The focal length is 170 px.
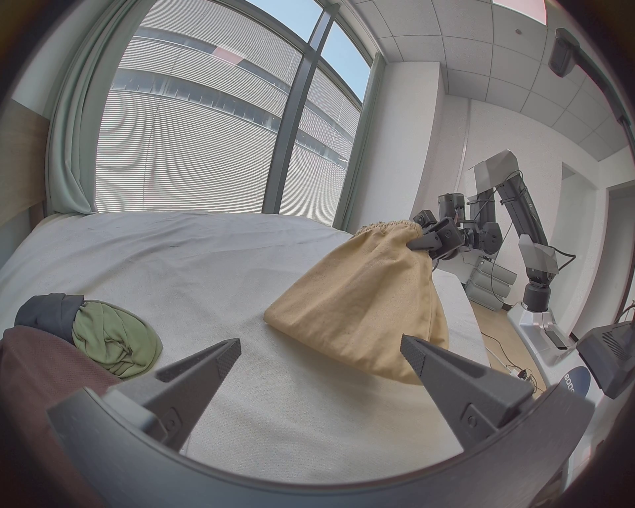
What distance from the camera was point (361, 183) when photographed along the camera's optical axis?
6.781ft

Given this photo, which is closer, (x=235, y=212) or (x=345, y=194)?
(x=235, y=212)

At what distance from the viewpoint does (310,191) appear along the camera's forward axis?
1750mm

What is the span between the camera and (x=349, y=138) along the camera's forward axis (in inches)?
73.35

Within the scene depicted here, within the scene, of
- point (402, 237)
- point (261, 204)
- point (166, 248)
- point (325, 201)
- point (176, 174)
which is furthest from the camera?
point (325, 201)

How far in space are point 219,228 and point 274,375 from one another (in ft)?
2.273

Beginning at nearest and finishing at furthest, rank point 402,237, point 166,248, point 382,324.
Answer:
1. point 382,324
2. point 402,237
3. point 166,248

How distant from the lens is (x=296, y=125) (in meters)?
1.243

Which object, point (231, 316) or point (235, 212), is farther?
point (235, 212)

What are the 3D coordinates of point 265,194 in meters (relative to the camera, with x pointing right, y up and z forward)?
(-0.471, 0.540, 1.468)

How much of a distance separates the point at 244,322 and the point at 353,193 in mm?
2090

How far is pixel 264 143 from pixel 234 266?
1.283 m

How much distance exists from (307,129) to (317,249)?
1345mm

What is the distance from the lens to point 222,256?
1.480 feet

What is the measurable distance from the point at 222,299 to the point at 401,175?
216.4 cm

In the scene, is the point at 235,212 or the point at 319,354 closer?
the point at 319,354

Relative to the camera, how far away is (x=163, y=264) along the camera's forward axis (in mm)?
321

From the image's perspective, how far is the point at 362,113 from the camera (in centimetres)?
173.0

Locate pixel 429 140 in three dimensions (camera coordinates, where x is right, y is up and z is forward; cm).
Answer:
(129.5, 133.0, 153.6)

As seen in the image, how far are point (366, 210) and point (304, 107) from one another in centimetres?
135.9

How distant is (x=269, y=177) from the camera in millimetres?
1419

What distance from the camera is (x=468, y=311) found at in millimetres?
498

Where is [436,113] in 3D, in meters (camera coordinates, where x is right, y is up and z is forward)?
(1.487, 1.765, 1.487)
